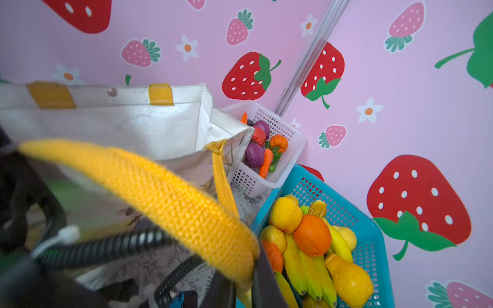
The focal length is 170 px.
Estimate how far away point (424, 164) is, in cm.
37.3
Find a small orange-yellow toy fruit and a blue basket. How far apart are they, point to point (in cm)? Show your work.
Small orange-yellow toy fruit: at (312, 236), depth ≈ 34.3 cm
Blue basket: at (303, 185), depth ≈ 47.9 cm
Difference across the image ≈ 7.6 cm
Depth difference = 47.9 − 34.3 = 13.6 cm
Straight-line distance = √(difference across the image² + depth difference²) = √(7.6² + 13.6²) = 15.6 cm
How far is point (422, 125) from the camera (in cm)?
37.9
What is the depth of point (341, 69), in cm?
53.8
